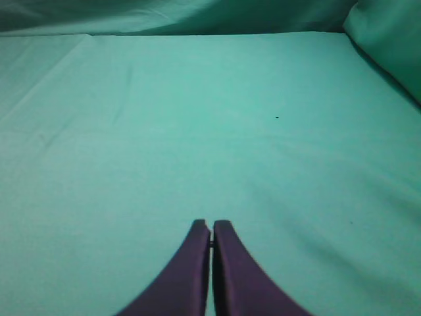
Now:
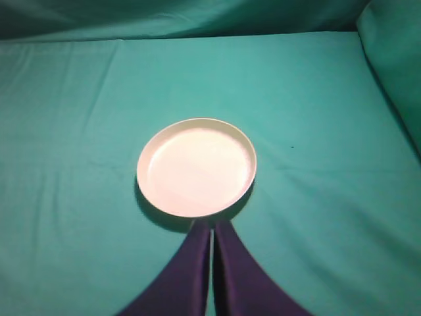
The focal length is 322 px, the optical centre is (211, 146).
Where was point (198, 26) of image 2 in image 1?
[175, 23]
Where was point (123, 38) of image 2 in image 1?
[92, 34]
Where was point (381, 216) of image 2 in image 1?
[402, 186]
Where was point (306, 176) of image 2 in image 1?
[296, 145]
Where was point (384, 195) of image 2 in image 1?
[402, 164]
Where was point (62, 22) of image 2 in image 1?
[27, 15]
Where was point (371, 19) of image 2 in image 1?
[360, 13]
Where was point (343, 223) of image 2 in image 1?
[351, 193]
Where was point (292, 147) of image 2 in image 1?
[277, 118]
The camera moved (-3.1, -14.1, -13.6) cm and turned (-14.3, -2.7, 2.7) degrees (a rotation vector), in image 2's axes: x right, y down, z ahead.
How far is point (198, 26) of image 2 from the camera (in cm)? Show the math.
Same point in image 1: (175, 23)
Lens distortion: small
Corrected for the turn = (175, 23) rotated by (14.3, 2.7, -2.7) degrees = (178, -78)
Parallax in y = -78 - 26 = -104 px
Pixels from centre = -78 - 146 = -224 px
Depth = (focal length × move down - pixels from centre × move ahead) / parallax = (322 × (-14.1) - (-224) × (-13.6)) / (-104) = (-4540.2 - 3046.4) / (-104) = -7586.6 / (-104) = 72.9 cm
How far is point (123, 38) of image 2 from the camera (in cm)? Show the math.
Same point in image 1: (92, 34)
Lens distortion: small
Corrected for the turn = (92, 34) rotated by (14.3, 2.7, -2.7) degrees = (87, -57)
Parallax in y = -57 - 38 = -95 px
Pixels from centre = -57 - 146 = -203 px
Depth = (focal length × move down - pixels from centre × move ahead) / parallax = (322 × (-14.1) - (-203) × (-13.6)) / (-95) = (-4540.2 - 2760.8) / (-95) = -7301 / (-95) = 76.9 cm
